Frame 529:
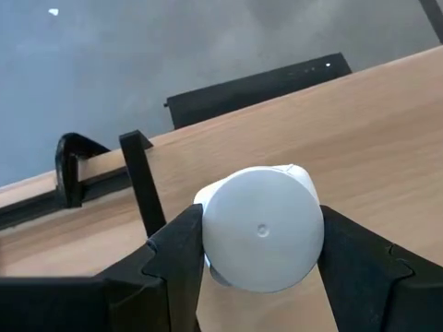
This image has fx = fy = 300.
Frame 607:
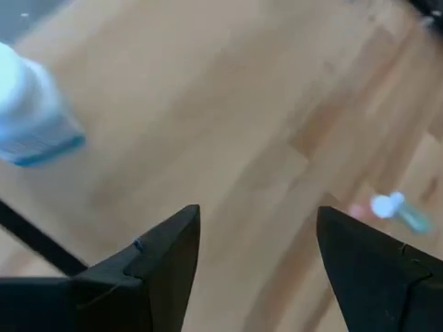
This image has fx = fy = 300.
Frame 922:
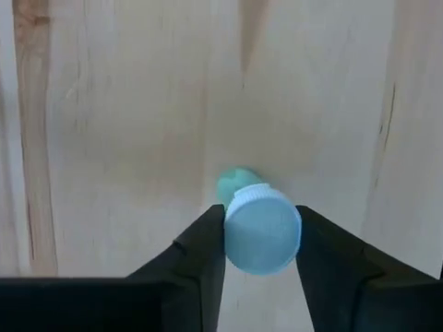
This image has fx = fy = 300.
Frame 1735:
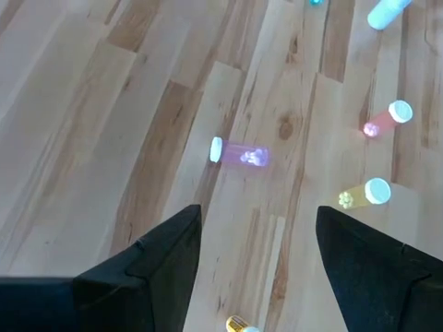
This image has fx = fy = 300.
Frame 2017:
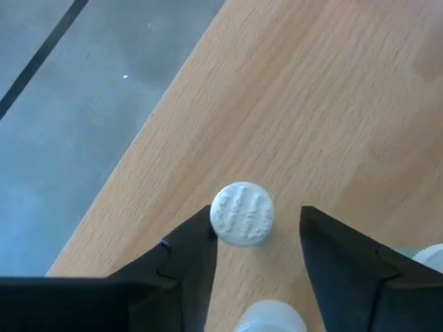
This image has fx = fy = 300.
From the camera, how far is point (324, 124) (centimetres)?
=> 15.4 centimetres
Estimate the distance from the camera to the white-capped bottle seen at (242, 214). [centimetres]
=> 8.0 centimetres
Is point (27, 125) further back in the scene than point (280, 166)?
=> yes
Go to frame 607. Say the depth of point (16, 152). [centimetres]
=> 17.8 centimetres
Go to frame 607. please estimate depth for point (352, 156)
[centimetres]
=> 42.9 centimetres
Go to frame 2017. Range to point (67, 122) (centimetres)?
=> 113.9 centimetres
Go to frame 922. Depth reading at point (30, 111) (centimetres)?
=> 14.9 centimetres
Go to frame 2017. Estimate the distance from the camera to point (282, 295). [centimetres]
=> 14.1 centimetres
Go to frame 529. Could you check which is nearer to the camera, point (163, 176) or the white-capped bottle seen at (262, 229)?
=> the white-capped bottle seen at (262, 229)
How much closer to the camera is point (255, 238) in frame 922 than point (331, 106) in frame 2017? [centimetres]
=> 6.6 centimetres
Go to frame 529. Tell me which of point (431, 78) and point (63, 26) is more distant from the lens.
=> point (63, 26)
